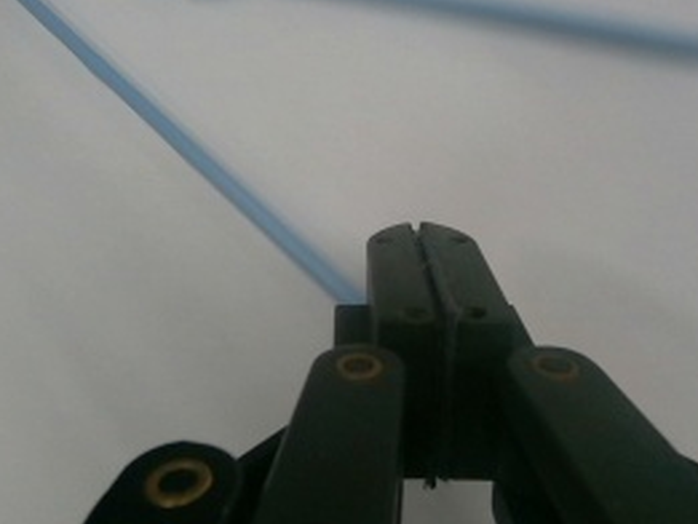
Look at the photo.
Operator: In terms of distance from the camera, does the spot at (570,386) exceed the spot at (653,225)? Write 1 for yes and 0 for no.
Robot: 0
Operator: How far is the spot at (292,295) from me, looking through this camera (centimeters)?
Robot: Approx. 14.3 centimeters.
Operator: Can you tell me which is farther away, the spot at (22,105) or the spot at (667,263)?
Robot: The spot at (22,105).
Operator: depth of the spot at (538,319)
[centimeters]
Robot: Approx. 12.9 centimeters.
